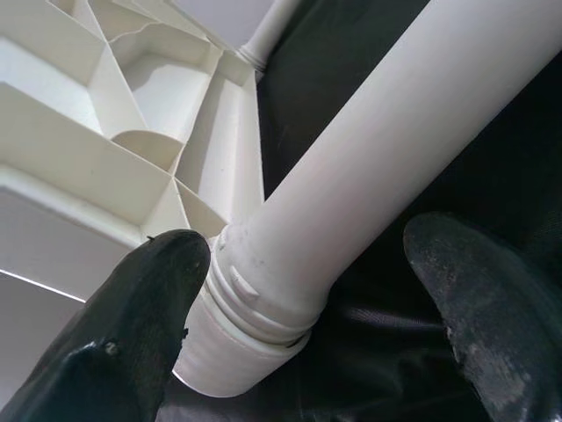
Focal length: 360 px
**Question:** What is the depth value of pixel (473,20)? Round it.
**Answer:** 0.08 m

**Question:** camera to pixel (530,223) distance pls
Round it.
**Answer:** 0.09 m

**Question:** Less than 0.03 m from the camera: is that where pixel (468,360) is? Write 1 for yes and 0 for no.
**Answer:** 0

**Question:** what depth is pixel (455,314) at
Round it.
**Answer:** 0.08 m

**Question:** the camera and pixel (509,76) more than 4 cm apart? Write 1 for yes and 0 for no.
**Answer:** 1

